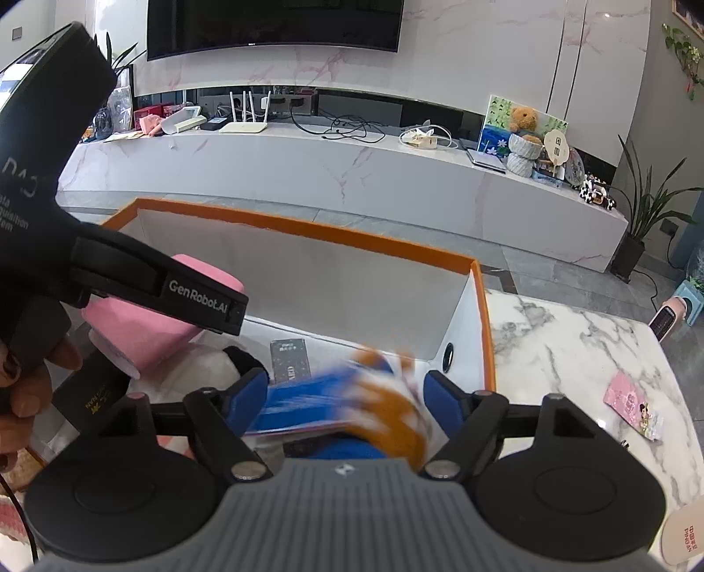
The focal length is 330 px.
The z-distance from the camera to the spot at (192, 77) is 49 inches.
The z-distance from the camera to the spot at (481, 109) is 46 inches.
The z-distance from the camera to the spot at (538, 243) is 50 inches.
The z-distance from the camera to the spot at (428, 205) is 50 inches.
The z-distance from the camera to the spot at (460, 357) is 8 inches.
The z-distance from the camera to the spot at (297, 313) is 11 inches.
